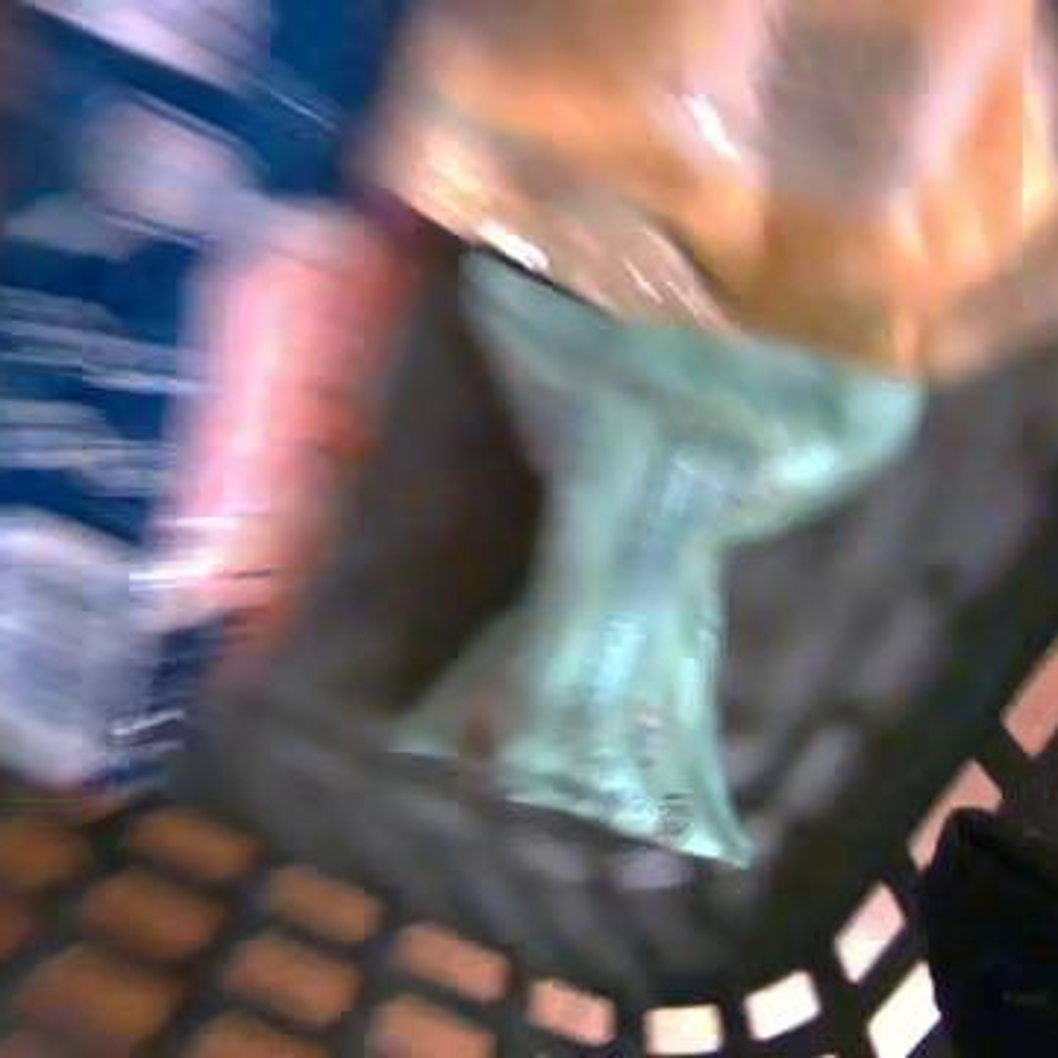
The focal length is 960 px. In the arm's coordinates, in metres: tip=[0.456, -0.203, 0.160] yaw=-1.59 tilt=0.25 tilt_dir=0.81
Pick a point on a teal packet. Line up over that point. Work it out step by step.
Teal packet: at (650, 589)
Going straight down, the gripper lands at: (544, 573)
Offset right in the picture ≈ 0.020 m
Offset up in the picture ≈ -0.003 m
Picture right, in the arm's axes = (cos(yaw), sin(yaw)) = (cos(-1.59), sin(-1.59)) = (-0.019, -1.000)
Picture up, in the arm's axes = (-sin(yaw), cos(yaw)) = (1.000, -0.019)
Move = offset right × picture right + offset up × picture up = 0.020 × (-0.019, -1.000) + (-0.003) × (1.000, -0.019) = (-0.003, -0.020) m
Target = tip + move = (0.456, -0.203) + (-0.003, -0.020) = (0.453, -0.223) m
Distance to move = √((-0.003)² + (-0.020)²) = 0.02022 m
Lined up before the move (within 0.02 m)? 0.02022 ≥ 0.02, so no
